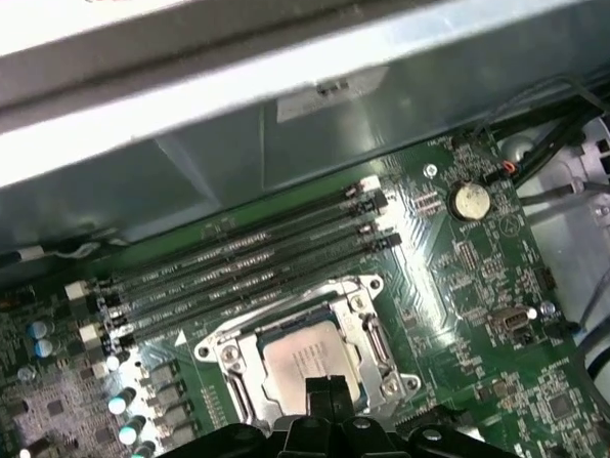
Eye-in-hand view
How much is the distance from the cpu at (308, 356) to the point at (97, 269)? around 4.4 in
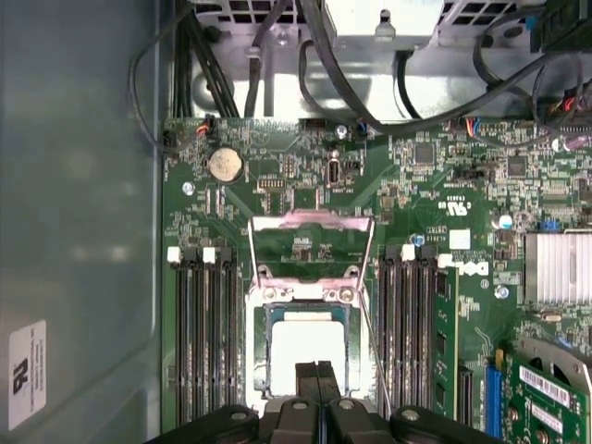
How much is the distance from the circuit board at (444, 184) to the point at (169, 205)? around 6.7 in
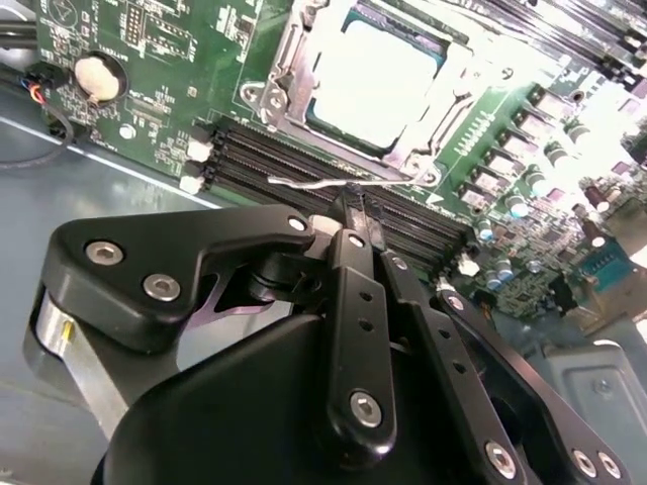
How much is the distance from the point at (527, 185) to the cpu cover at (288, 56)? around 5.0 in
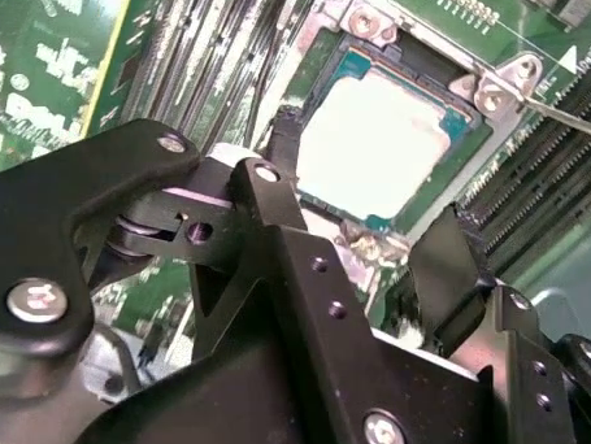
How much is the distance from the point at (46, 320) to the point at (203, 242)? around 1.8 in
